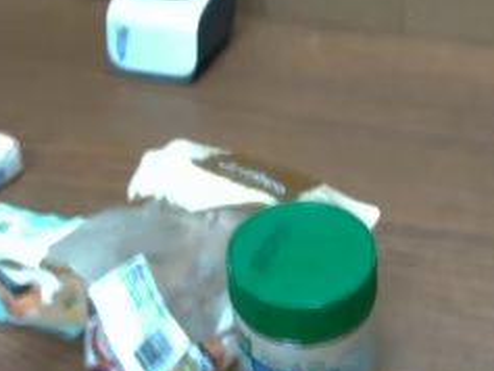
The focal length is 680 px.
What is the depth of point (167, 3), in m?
0.58
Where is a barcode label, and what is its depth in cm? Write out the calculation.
Location: (146, 336)
Edges: (108, 342), (167, 310)
Apparent size = √((167 − 108)² + (342 − 310)²) = 67 px
Physical size ≈ 3.1 cm
Depth = focal length × physical size ÷ apparent size = 680 × 3.1 ÷ 67 = 31.5 cm
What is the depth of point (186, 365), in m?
0.31
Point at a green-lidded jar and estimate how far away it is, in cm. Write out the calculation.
Location: (303, 244)
Edges: (236, 313), (372, 313)
Apparent size = 372 − 236 = 136 px
Physical size ≈ 5.7 cm
Depth = focal length × physical size ÷ apparent size = 680 × 5.7 ÷ 136 = 28.5 cm
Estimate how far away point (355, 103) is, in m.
0.56
